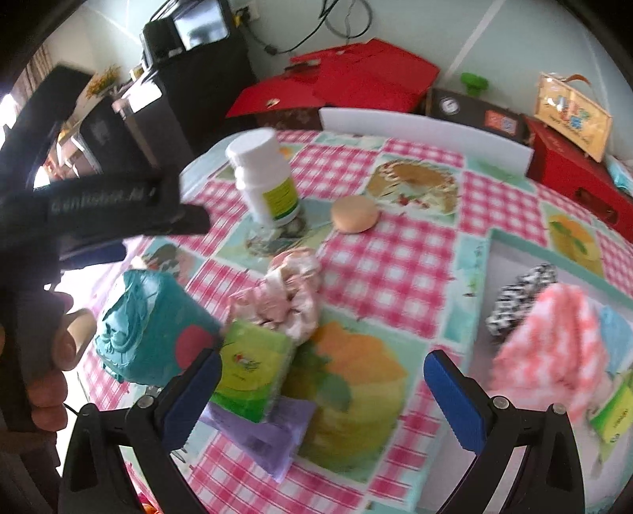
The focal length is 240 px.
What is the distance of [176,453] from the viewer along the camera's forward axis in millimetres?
144

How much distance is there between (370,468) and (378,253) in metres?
0.182

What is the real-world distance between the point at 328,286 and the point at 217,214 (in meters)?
0.194

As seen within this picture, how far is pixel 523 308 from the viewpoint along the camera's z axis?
11.7cm

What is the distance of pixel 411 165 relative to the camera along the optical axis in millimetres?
288

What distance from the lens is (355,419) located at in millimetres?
148

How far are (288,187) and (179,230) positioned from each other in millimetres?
148

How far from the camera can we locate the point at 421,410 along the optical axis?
0.142 metres

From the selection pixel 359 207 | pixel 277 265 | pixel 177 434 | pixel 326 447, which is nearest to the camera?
pixel 177 434

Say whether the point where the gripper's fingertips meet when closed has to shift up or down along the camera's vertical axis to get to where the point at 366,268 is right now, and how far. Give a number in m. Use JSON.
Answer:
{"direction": "up", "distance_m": 0.046}

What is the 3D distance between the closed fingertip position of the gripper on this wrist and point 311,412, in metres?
0.053

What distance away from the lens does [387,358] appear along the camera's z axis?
0.553 ft

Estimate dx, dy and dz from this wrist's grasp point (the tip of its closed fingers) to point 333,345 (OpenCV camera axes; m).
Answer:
(0.008, 0.015, 0.053)

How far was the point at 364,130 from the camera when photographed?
0.394 meters

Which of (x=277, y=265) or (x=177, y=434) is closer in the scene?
(x=177, y=434)

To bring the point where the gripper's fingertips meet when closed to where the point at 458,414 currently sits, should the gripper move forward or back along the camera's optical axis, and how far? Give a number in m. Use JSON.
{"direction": "back", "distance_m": 0.060}

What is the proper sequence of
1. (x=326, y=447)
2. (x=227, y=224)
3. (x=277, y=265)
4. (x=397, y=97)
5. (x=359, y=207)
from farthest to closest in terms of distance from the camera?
(x=397, y=97), (x=227, y=224), (x=359, y=207), (x=277, y=265), (x=326, y=447)

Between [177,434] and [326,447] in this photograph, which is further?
[326,447]

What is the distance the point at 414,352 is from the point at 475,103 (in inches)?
15.69

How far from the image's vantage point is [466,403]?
66 mm

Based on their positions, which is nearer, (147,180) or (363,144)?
(147,180)

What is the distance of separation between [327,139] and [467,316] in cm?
34.2

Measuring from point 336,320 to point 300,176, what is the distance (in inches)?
8.55

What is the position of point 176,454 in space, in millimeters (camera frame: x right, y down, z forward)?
(-126, 154, 143)

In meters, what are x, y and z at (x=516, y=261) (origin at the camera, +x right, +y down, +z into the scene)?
(0.193, -0.017, 0.183)

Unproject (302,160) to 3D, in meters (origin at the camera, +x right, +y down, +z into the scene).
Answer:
(-0.028, -0.180, 0.337)

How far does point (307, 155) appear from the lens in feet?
1.121
